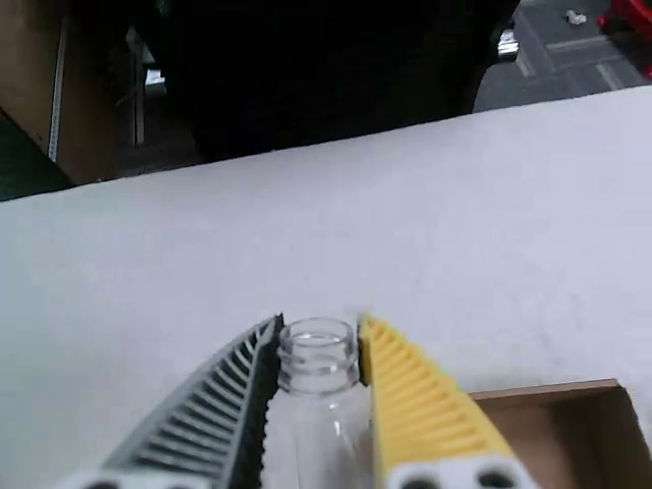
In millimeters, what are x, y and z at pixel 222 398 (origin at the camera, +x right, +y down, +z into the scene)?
(-22, 32, 97)

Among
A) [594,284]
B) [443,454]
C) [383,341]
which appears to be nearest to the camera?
[443,454]

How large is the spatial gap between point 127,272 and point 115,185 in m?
0.090

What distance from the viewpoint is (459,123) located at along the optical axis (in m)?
0.416

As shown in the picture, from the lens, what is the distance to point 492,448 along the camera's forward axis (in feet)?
0.268

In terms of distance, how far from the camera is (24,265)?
38.9 cm

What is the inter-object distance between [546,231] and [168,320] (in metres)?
0.304

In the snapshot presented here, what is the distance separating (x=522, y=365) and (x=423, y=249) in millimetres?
109

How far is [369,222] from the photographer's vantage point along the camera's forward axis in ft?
1.247

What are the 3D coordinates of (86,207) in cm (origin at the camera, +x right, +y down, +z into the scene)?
(-21.5, -3.4, 41.0)

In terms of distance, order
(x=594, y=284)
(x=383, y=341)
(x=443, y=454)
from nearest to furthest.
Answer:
(x=443, y=454), (x=383, y=341), (x=594, y=284)

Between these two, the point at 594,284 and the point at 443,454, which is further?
the point at 594,284

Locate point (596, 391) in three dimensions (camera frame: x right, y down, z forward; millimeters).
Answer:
(163, 89, 281)

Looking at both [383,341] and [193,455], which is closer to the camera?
[193,455]

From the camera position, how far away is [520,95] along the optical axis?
1357 mm

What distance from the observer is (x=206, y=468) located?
3.15 inches

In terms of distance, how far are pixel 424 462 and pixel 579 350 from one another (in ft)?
0.965

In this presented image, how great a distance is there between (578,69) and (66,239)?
1.485 meters

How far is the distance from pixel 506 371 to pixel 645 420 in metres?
0.092

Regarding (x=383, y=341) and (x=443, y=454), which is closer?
(x=443, y=454)

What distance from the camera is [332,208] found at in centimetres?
39.0

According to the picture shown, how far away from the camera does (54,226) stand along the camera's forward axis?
403 mm

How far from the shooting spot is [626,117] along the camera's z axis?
1.314 ft
